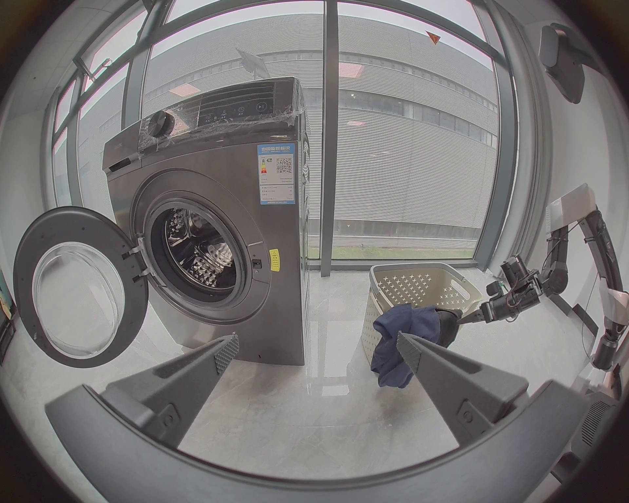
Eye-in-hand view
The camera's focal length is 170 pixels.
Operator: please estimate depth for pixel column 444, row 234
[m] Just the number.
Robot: 1.192
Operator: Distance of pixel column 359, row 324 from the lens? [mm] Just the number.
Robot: 778
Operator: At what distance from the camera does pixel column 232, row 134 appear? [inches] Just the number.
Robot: 9.8
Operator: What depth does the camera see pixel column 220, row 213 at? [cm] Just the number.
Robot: 33.1
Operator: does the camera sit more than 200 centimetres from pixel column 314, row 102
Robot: No.
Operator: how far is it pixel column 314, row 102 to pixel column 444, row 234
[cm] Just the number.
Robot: 135.0
